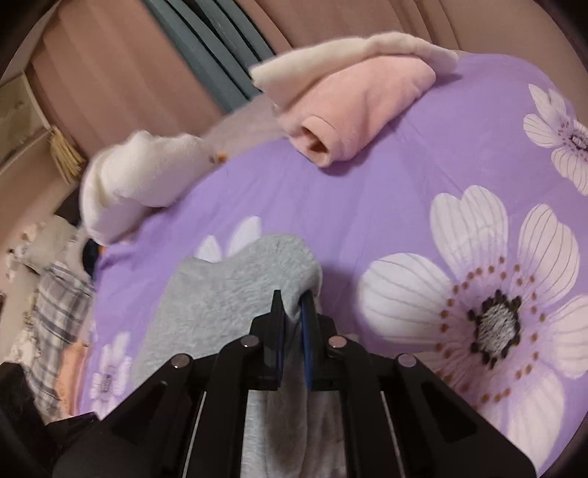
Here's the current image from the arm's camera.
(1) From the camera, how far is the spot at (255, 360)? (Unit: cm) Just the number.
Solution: 7.2
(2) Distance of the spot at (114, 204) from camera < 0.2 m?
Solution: no
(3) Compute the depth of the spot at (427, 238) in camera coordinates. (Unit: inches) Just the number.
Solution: 6.6
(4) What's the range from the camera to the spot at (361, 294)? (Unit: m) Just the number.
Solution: 0.173
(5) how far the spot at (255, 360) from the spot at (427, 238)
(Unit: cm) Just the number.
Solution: 16.5
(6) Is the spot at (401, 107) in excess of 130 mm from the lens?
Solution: yes
